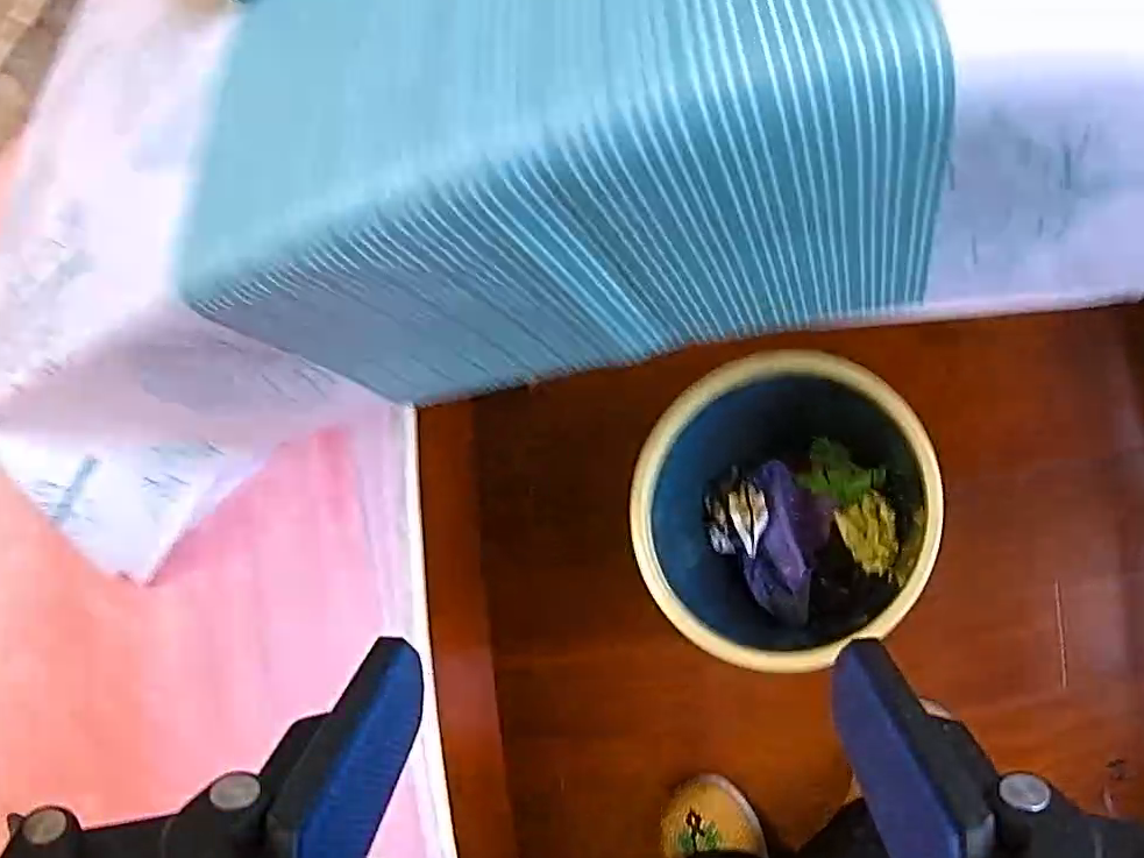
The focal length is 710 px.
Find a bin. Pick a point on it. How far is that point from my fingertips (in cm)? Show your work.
Where the fingertips would meet: at (633, 655), depth ≈ 12.9 cm
Bin: at (667, 579), depth ≈ 56.0 cm
Forward = object depth - fingertip depth = 56.0 - 12.9 = 43.1 cm
Right of the fingertips ≈ 3.0 cm
Down from the fingertips ≈ 5.8 cm
Straight-line distance = √(forward² + right² + down²) = √(43.1² + 3.0² + 5.8²) = 43.6 cm
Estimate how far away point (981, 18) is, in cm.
12.0
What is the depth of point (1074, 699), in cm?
62.6
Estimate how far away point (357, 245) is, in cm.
17.5
